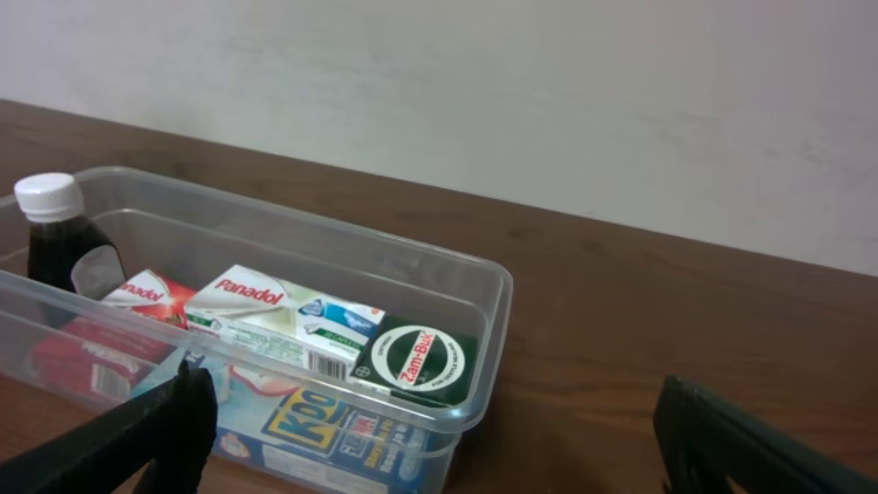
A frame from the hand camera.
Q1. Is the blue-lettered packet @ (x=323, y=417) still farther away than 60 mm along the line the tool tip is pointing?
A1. Yep.

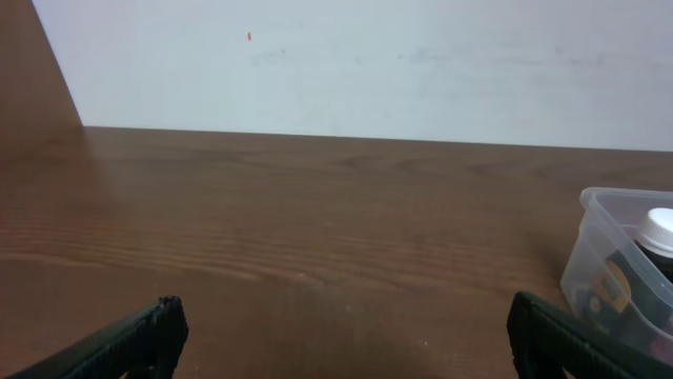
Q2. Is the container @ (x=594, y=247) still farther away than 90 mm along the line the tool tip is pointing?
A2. Yep.

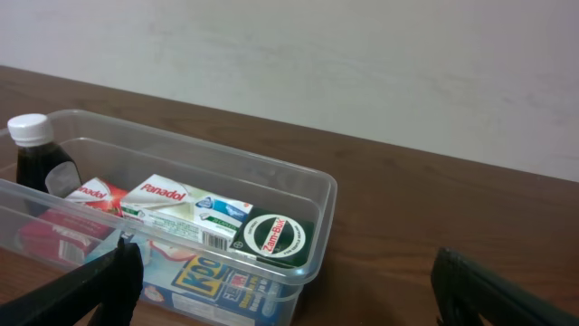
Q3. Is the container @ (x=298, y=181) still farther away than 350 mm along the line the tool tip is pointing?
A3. Nope.

